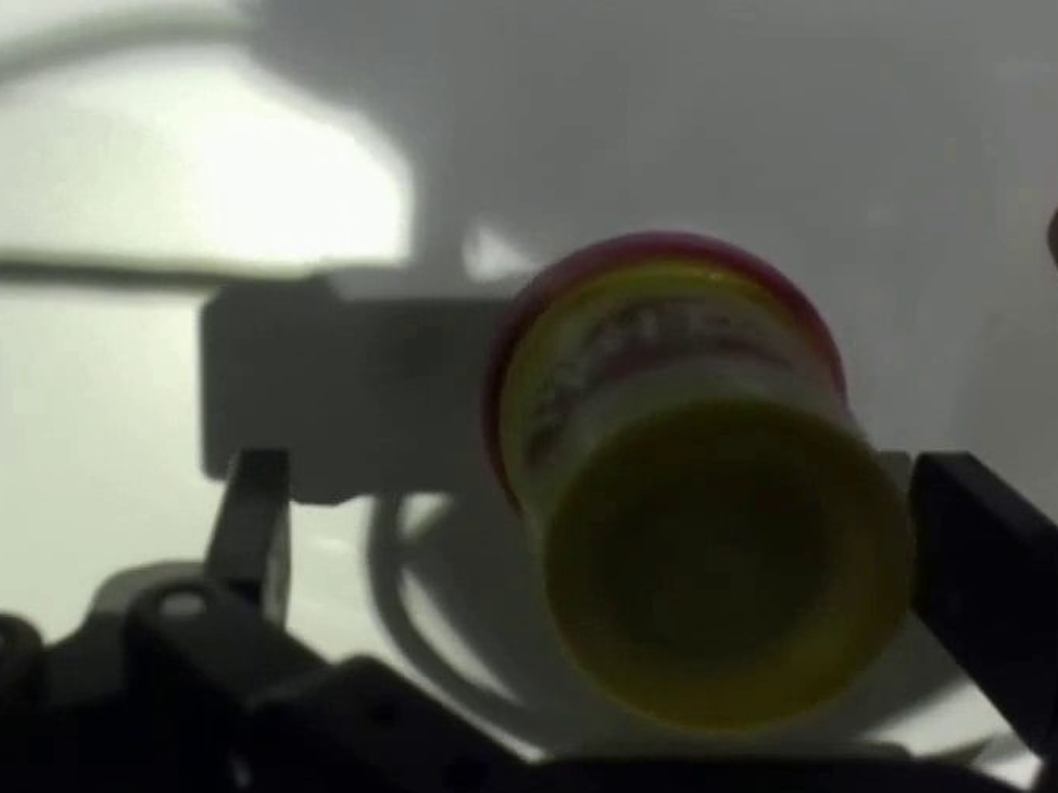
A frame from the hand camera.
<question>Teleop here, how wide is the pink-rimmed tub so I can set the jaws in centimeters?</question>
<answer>About 3.6cm.</answer>
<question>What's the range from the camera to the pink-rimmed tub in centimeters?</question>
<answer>About 12.1cm.</answer>
